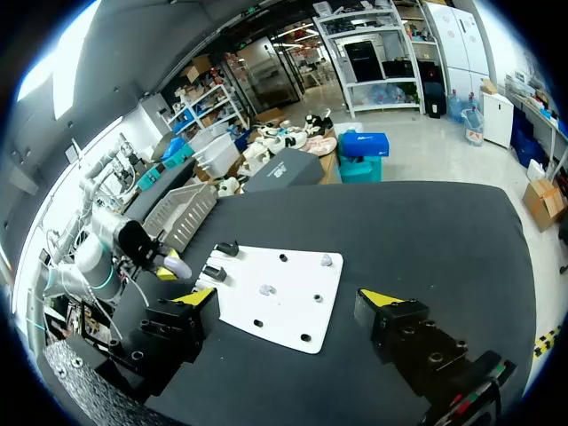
**Which has the larger distance to the camera, the board at pixel (276, 303) or pixel (228, 99)? Tell me briefly.**
It's pixel (228, 99).

**Order the case at pixel (175, 263) and pixel (155, 148) by distance to the camera: which is closest? Tell me briefly.**
the case at pixel (175, 263)

**I'm checking: pixel (322, 164) further than 2 m from the camera? Write 1 for yes and 0 for no.**
0

**I'm trying to figure out if pixel (207, 123) or pixel (334, 143) is closer to the camera. Which? Tell me briefly.**
The nearer one is pixel (334, 143).

**I'd like to know how much farther pixel (153, 158) is than pixel (422, 167) from where the camera is. Tell me briefly.**
1.96 m farther.

